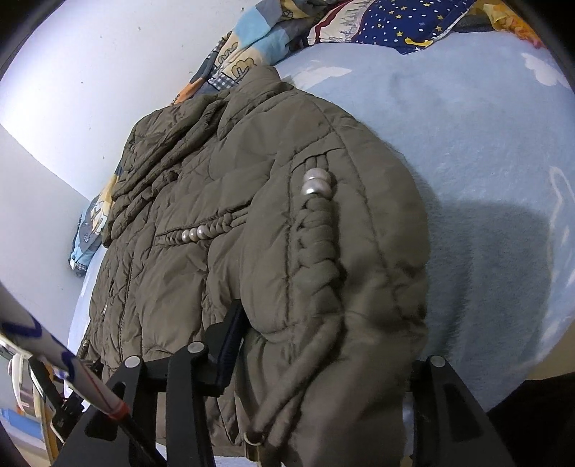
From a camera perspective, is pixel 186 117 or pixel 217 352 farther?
pixel 186 117

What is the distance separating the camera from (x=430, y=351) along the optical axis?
0.253ft

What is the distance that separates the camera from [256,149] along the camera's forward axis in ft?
0.527

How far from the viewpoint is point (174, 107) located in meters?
0.315

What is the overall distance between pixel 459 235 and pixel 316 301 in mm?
84

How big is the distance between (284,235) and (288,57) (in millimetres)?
789

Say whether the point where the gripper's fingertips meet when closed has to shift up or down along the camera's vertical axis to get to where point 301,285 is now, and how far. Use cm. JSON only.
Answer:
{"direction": "up", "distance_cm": 2.4}

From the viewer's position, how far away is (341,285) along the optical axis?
6.9 centimetres

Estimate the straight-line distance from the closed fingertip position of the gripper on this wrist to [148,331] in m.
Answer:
0.111

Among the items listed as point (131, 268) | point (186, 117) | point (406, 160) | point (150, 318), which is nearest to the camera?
point (406, 160)

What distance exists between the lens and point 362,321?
61 mm

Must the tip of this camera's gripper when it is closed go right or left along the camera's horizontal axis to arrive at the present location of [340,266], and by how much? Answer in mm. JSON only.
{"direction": "right", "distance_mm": 18}

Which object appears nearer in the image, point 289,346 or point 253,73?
point 289,346

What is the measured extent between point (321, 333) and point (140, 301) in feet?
0.581

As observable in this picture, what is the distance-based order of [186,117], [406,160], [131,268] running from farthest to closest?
[186,117]
[131,268]
[406,160]

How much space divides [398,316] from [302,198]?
0.195 feet

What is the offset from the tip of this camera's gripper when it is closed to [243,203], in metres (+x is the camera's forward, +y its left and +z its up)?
(0.009, 0.028, 0.065)

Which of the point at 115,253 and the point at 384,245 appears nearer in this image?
the point at 384,245

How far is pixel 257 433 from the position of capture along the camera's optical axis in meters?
0.051

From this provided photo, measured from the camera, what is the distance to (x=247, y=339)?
0.088m

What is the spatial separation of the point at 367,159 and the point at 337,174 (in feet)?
0.052

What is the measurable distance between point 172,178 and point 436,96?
1.134ft

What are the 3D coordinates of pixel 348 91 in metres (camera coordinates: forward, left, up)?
(0.203, -0.074, 0.182)

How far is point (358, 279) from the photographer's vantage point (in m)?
0.068

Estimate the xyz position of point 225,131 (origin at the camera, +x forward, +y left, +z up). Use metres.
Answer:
(0.256, 0.077, 0.153)

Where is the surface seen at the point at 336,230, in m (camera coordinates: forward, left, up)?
(0.081, -0.019, 0.007)

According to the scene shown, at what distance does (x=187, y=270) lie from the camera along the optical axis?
0.152 meters
